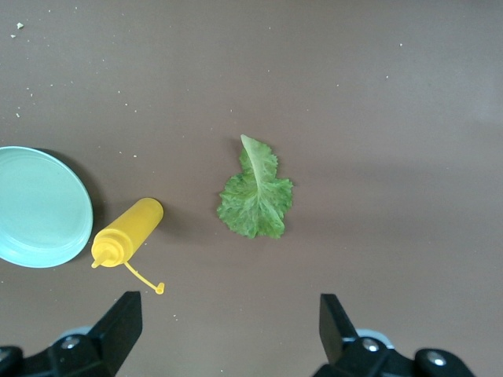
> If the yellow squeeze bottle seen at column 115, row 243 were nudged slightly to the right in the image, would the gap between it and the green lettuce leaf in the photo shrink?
Yes
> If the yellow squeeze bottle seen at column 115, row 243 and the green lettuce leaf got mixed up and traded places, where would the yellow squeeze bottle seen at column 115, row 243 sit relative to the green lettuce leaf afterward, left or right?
Right
